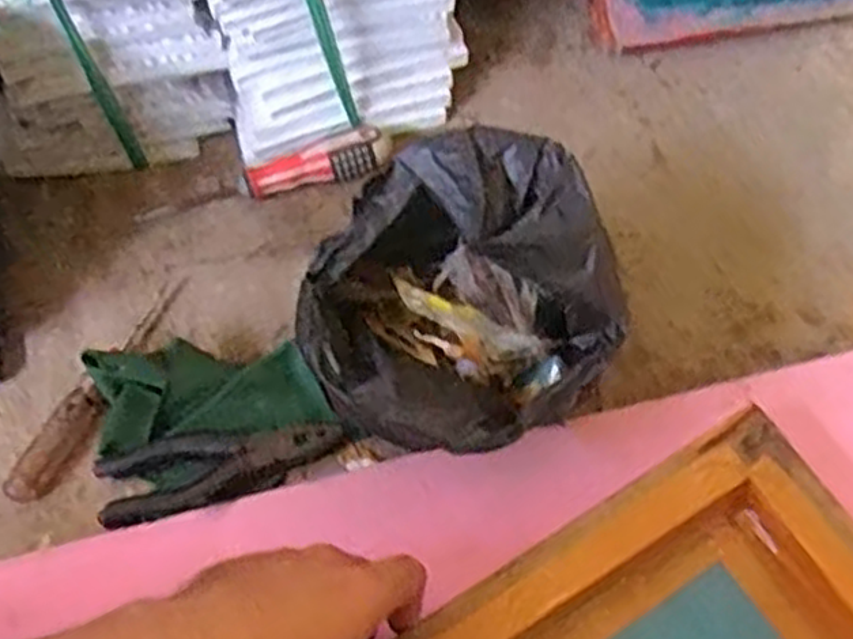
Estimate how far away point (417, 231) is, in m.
0.467
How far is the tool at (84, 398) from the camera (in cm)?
59.7
